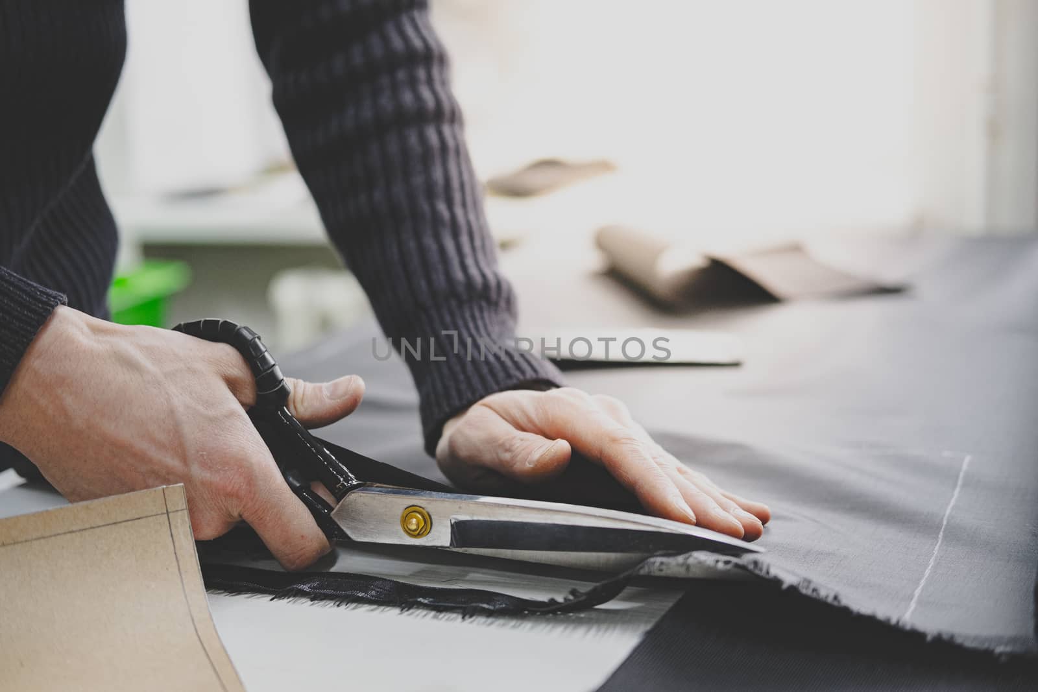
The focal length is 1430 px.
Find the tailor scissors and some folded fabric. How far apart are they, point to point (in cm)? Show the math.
Tailor scissors: at (444, 506), depth ≈ 63.1 cm
Folded fabric: at (724, 272), depth ≈ 112.9 cm
Gap across the image ≈ 23.5 cm
Depth gap = 112.9 - 63.1 = 49.8 cm
Total distance = √(gap across the image² + depth gap²) = √(23.5² + 49.8²) = 55.1 cm
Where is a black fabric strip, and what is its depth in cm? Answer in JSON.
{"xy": [401, 591], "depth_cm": 62.7}
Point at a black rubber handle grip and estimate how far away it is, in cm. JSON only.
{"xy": [281, 422], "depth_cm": 67.2}
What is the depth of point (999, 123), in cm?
162.4
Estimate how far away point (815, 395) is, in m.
0.883
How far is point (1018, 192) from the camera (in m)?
1.638
